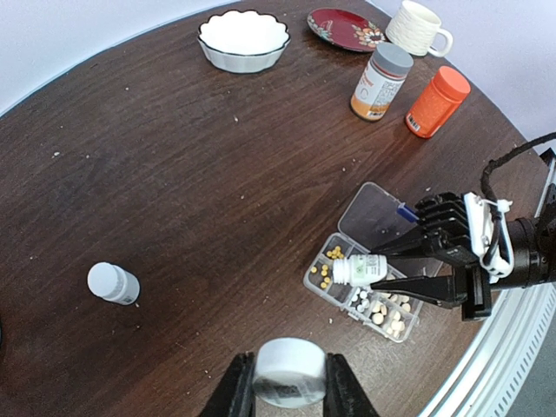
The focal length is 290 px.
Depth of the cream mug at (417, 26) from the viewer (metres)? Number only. 0.442
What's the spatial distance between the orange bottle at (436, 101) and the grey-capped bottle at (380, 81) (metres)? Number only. 0.086
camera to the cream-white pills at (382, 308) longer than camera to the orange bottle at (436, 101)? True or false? false
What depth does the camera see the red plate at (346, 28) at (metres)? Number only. 0.490
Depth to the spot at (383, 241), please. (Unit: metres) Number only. 0.323
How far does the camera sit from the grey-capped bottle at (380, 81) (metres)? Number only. 0.326
